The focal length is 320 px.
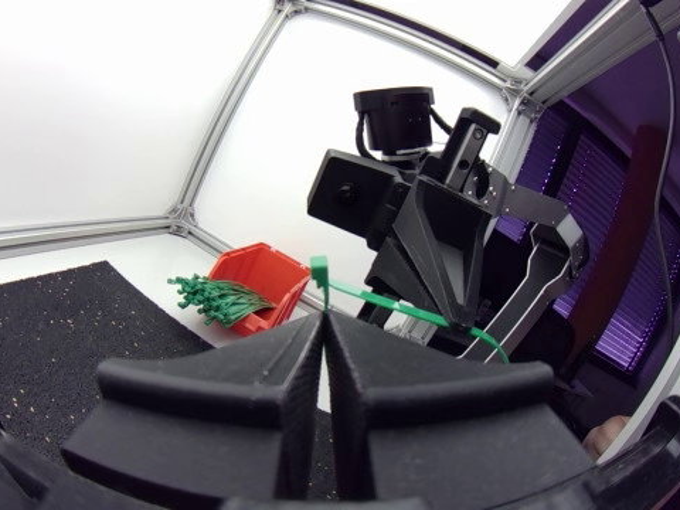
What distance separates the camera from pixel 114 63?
1.288 feet

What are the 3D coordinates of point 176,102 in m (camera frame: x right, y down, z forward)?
(-0.383, -0.353, 0.622)

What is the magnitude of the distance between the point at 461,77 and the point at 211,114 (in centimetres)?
68.4

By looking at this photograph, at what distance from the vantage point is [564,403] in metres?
1.319

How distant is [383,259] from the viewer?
6.88 inches

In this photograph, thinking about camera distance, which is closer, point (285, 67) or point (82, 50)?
point (82, 50)

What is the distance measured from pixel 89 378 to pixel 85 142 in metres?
0.434

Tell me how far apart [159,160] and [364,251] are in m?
0.569

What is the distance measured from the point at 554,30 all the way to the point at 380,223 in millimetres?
595

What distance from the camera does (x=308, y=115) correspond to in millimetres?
779

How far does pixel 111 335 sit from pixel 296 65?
0.775 m

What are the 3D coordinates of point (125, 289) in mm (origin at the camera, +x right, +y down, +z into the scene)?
(-364, 66, 459)

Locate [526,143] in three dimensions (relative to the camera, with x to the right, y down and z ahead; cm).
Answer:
(48.0, -27.2, 68.5)

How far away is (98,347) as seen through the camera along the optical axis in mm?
318

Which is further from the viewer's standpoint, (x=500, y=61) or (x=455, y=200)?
(x=500, y=61)

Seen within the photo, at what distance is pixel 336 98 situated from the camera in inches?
29.97

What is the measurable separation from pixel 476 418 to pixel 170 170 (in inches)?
34.26

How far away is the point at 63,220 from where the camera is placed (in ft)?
1.505

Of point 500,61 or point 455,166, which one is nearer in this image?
point 455,166

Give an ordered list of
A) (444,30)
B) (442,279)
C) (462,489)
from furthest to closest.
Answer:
(444,30) > (442,279) > (462,489)

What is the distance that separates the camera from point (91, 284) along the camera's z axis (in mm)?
410

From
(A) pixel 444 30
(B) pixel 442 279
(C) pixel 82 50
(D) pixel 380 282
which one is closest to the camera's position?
(B) pixel 442 279

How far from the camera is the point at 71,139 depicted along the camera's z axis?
396mm
